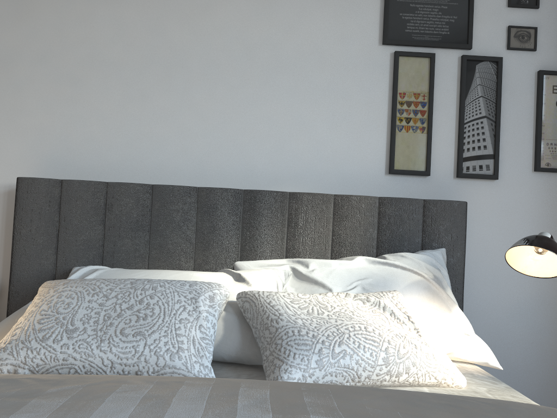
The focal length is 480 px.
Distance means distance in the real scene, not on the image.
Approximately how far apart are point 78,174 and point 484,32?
1761 mm

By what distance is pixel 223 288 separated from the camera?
52.0 inches

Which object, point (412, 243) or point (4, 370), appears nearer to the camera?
point (4, 370)

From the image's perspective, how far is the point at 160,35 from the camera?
197 cm

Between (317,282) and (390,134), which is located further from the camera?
(390,134)

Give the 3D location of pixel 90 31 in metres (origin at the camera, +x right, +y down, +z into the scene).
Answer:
(-0.77, -0.76, 1.97)

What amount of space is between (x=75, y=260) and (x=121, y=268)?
0.21 metres

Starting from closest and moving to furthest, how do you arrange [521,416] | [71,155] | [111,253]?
[521,416] < [111,253] < [71,155]

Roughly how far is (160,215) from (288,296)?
0.72 m

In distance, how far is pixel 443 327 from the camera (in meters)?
1.46

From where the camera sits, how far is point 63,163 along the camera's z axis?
1.95 meters

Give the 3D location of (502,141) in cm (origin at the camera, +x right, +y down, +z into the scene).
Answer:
(92, -31, 198)

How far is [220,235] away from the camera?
178 cm

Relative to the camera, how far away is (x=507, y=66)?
1.99m

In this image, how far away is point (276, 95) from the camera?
1.97 meters

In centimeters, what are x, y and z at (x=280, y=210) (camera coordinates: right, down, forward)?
(1, -3, 179)

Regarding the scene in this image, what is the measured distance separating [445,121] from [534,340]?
37.7 inches

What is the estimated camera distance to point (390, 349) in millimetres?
1146

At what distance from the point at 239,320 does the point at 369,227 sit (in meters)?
0.71

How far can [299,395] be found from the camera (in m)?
0.81

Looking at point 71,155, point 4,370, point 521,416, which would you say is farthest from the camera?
point 71,155

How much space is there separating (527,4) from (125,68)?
1.68m
